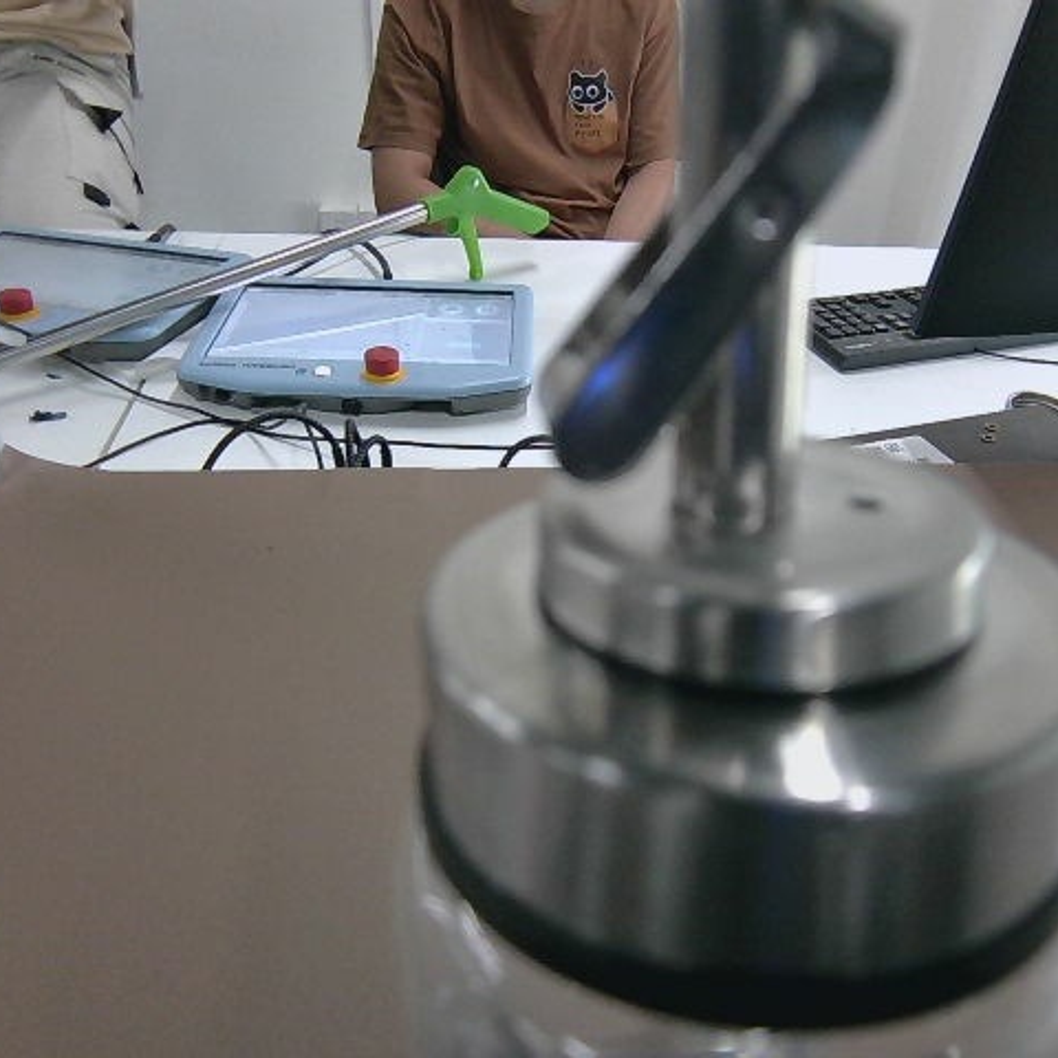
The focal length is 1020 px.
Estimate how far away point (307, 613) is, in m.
0.494
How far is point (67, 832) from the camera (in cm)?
38.3
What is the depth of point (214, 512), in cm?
55.6
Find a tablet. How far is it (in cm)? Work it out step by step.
Location: (355, 347)
Edges: (191, 343), (530, 350)
Size in pixels = √((530 - 191)² + (350 - 343)²) = 339 px
Actual size ≈ 29.0 cm
Depth = focal length · actual size / size in pixels = 1020 · 29.0 / 339 = 87.3 cm
